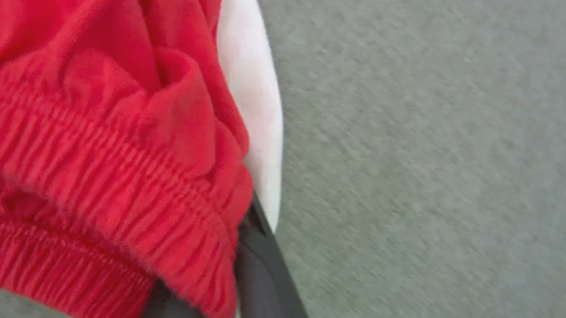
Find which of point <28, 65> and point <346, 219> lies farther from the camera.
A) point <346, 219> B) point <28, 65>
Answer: A
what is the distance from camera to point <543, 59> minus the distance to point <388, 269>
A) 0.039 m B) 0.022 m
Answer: A
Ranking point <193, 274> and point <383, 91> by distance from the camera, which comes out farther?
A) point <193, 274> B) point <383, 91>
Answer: B
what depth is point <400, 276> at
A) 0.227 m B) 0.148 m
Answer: B
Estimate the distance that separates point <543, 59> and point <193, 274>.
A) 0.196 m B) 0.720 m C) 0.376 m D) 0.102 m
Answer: A
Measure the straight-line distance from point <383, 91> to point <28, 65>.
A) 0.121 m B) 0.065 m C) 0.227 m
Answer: A
